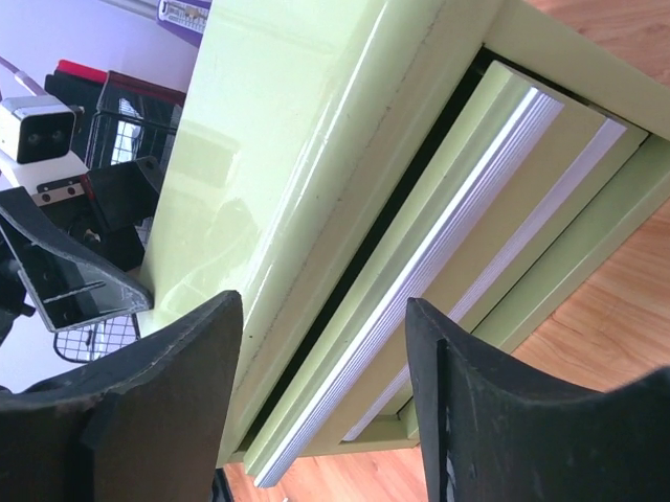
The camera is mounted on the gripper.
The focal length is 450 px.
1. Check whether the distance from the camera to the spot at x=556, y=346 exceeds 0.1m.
Yes
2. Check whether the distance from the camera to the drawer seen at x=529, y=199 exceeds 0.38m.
No
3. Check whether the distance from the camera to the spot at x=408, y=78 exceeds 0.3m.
No
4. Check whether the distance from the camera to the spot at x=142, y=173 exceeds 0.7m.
No
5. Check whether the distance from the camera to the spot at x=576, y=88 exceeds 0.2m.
No
